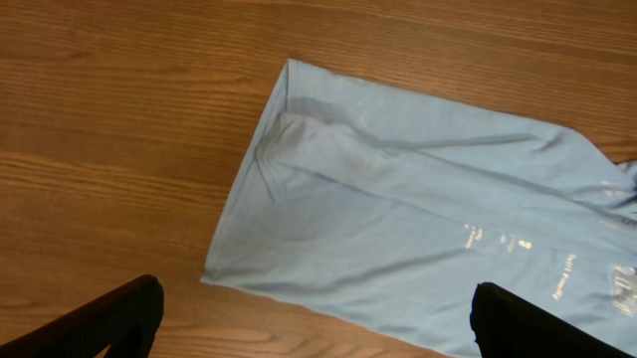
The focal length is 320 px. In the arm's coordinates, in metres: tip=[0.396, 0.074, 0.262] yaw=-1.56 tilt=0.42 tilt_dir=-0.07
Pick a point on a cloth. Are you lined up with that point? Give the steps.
Cloth: pixel (412, 195)
Where the gripper would land: (310, 202)
Offset right in the image ≈ 0.115 m
Offset up in the image ≈ 0.008 m
Image right, in the arm's axes = (cos(yaw), sin(yaw)) = (cos(-1.56), sin(-1.56)) = (0.011, -1.000)
Image up, in the arm's axes = (-sin(yaw), cos(yaw)) = (1.000, 0.011)
Move = offset right × image right + offset up × image up = 0.115 × (0.011, -1.000) + 0.008 × (1.000, 0.011) = (0.009, -0.115) m
Goal = tip + move = (0.396, 0.074) + (0.009, -0.115) = (0.405, -0.041) m
Length of the move = √(0.009² + (-0.115)²) = 0.115 m
Lined up (within 0.02 m)? 0.115 ≥ 0.02, so no
